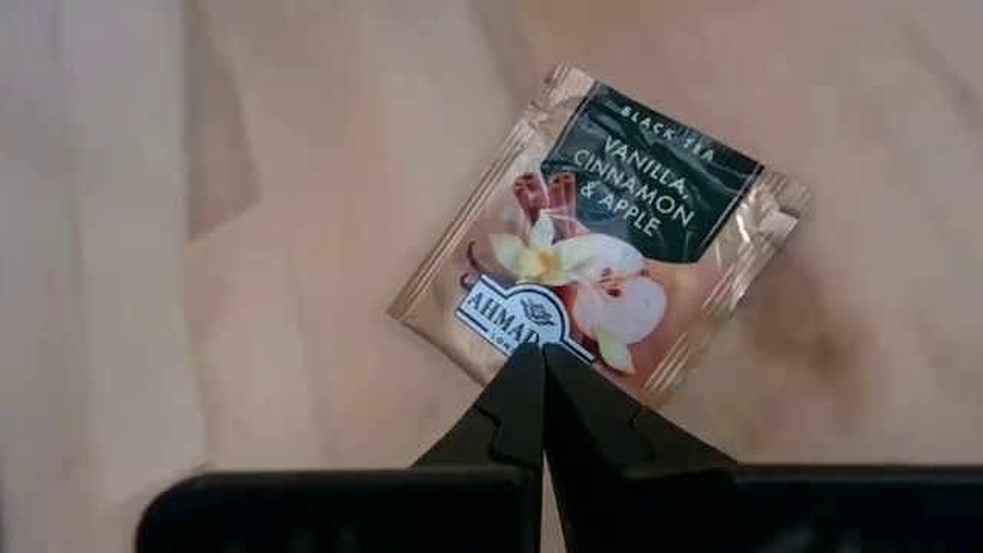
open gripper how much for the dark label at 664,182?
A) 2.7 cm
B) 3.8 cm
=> B) 3.8 cm
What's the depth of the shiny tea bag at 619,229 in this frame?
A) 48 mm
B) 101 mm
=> B) 101 mm
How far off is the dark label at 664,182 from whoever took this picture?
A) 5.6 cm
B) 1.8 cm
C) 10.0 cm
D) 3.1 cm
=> C) 10.0 cm
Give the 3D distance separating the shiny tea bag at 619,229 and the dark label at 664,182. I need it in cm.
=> 1.3 cm
